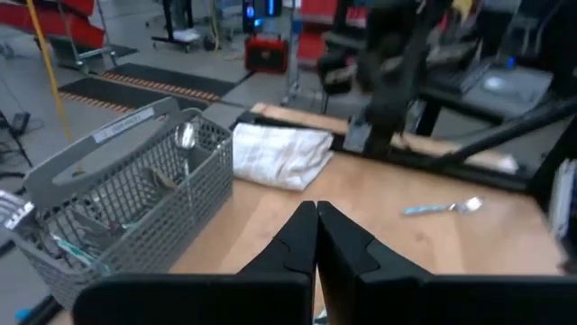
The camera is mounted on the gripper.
What is the distance between the camera and pixel <62, 246>?
0.32 m
Give the depth of the spoon at <185, 135> relative to the camera.
0.49 m
Please determine whether pixel <216, 117> is closer to the camera than pixel <438, 234>. Yes or no?
no
Depth estimate for pixel <33, 272>, please.
1.24 m
